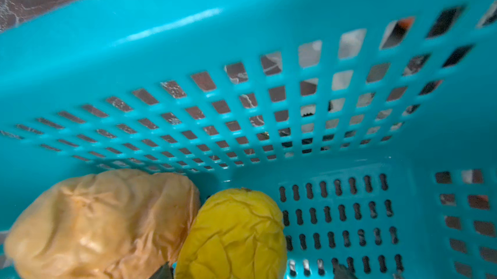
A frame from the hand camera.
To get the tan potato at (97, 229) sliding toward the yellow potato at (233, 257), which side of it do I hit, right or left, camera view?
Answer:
left
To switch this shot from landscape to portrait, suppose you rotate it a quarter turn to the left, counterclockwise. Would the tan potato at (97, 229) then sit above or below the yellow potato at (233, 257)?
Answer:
below
